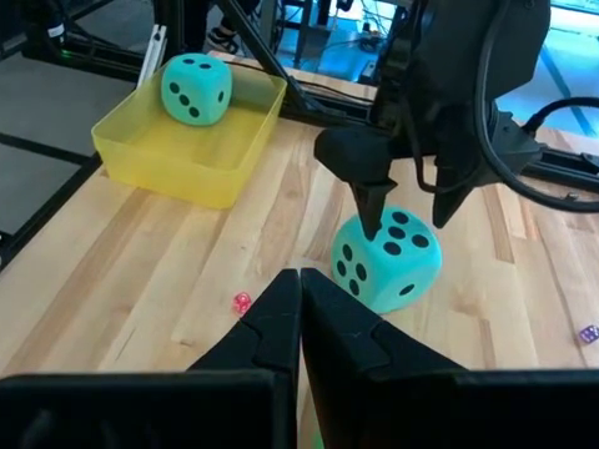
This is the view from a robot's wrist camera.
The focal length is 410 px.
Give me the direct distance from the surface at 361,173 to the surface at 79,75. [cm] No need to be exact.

268

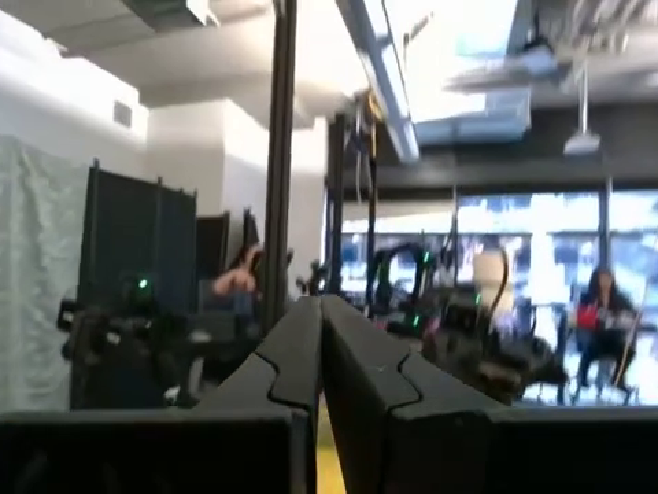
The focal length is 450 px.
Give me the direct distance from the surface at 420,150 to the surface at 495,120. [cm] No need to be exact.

76

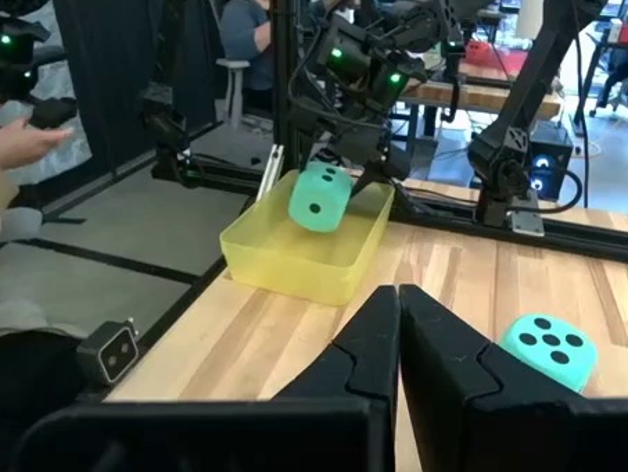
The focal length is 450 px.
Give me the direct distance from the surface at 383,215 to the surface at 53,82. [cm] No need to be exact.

253

